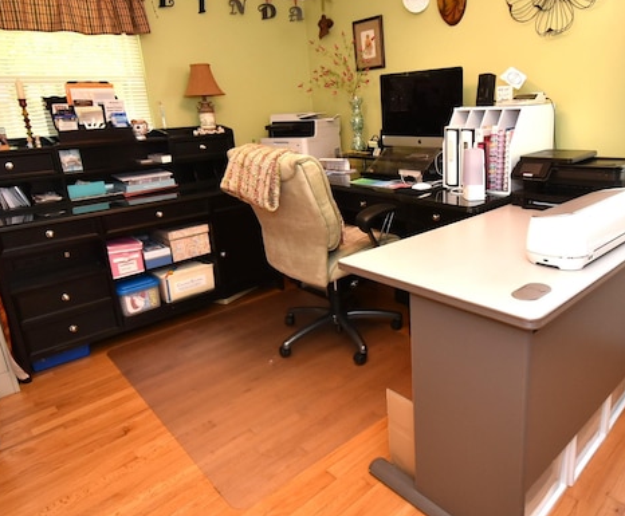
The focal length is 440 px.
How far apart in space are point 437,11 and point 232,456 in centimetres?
270

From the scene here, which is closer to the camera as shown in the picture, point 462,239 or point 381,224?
point 462,239

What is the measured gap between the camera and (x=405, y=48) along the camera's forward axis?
2913 mm

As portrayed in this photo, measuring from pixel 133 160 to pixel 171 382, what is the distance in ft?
4.74

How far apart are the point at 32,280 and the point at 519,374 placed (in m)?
2.31

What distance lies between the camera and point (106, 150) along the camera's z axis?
103 inches

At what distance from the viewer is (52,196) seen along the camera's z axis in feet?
7.94

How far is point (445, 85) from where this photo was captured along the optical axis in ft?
8.16

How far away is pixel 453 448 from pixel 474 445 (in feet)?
0.24

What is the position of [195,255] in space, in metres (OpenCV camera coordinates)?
(-0.76, -0.02, 2.79)

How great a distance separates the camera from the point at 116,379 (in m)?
2.26

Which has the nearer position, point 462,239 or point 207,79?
point 462,239

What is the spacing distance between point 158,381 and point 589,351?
185cm

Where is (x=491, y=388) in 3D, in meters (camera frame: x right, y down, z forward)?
(0.45, 0.33, 1.18)

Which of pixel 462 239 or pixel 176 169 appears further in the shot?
pixel 176 169

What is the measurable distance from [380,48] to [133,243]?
7.00ft

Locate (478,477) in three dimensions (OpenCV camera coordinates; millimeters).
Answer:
(456, 608, 1305)

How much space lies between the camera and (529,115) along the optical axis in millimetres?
2156

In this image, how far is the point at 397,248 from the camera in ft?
5.04

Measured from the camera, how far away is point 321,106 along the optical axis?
367cm

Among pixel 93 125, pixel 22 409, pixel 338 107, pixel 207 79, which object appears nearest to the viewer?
pixel 22 409

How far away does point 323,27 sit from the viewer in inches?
132

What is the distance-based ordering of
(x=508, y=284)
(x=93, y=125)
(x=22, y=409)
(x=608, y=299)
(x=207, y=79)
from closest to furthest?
(x=508, y=284) → (x=608, y=299) → (x=22, y=409) → (x=93, y=125) → (x=207, y=79)
